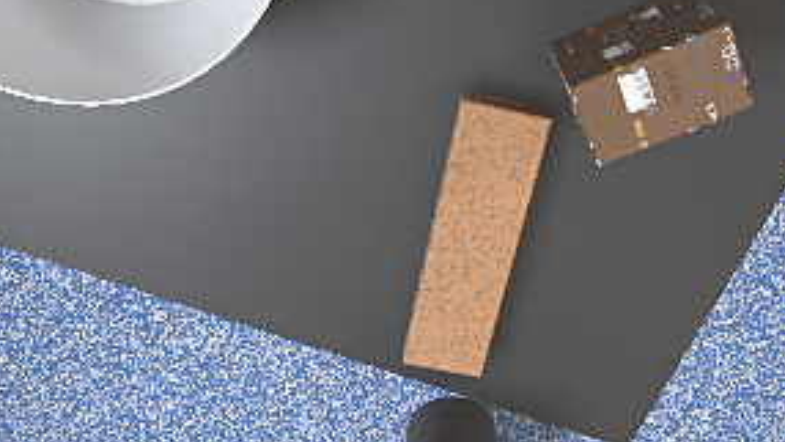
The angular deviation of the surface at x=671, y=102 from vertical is 90°.
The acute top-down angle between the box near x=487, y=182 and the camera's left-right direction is 79°.
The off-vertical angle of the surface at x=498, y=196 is 90°.
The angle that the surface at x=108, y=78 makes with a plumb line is 14°.
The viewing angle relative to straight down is 24°.
